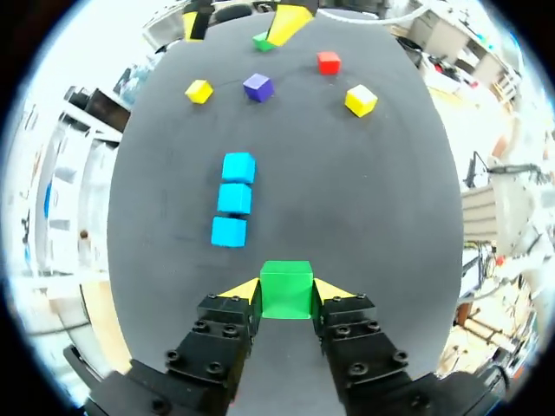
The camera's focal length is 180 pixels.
| the spot at pixel (218, 235)–the green cube at (286, 279) distance (centimeters) | 11.8 |
| closest to lens, the spot at pixel (218, 235) or the green cube at (286, 279) | green cube at (286, 279) |
| camera-to-spot at pixel (340, 206) distance (centimeters) | 20.7 |
| camera proximity the spot at pixel (172, 152) vs the spot at pixel (440, 222) | spot at pixel (440, 222) |
| depth at the spot at pixel (204, 315) (centimeters) | 6.5 |
| the spot at pixel (424, 138) → the spot at pixel (172, 152) length (centimeters) | 40.5 |
| depth to the spot at pixel (424, 138) (centimeters) | 20.2 |
